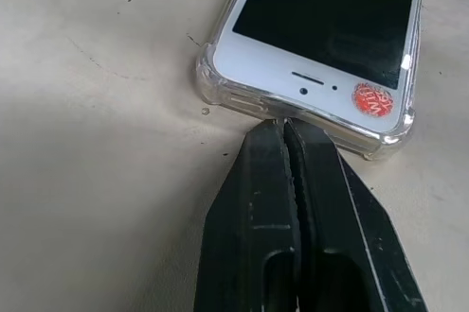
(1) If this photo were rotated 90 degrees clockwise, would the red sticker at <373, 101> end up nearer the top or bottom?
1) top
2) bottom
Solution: 2
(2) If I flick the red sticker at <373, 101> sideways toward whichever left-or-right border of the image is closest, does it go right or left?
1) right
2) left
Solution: 1
